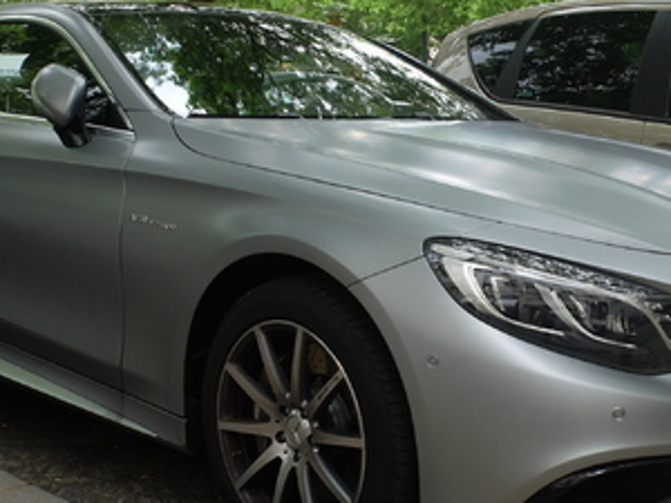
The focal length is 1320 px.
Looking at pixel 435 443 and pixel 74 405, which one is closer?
pixel 435 443

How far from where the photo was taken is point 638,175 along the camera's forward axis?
12.5 feet

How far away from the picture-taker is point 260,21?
506 centimetres

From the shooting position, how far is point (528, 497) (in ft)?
10.1

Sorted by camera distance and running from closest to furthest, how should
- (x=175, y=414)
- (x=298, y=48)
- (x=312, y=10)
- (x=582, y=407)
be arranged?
1. (x=582, y=407)
2. (x=175, y=414)
3. (x=298, y=48)
4. (x=312, y=10)

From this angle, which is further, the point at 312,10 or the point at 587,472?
the point at 312,10

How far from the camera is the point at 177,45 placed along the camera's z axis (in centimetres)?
459

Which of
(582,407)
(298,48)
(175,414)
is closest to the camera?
(582,407)

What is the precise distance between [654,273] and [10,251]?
2.36m

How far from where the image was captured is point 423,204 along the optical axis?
3350 millimetres

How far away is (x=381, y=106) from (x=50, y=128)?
114cm

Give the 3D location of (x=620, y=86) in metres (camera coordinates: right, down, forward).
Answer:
(1.36, -0.79, 6.28)

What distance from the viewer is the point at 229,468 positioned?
370 cm

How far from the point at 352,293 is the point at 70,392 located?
1409mm

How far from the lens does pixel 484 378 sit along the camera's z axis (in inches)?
120

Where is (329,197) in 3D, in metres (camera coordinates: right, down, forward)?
(-0.01, -0.14, 3.49)

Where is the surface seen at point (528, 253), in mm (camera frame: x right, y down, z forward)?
(464, 5, 3154)

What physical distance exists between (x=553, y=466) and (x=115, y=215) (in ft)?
5.54

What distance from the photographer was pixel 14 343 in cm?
461

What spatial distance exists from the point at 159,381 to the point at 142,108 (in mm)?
883

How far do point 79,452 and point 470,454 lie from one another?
2323mm

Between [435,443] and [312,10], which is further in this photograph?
[312,10]

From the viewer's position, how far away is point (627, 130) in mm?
6124
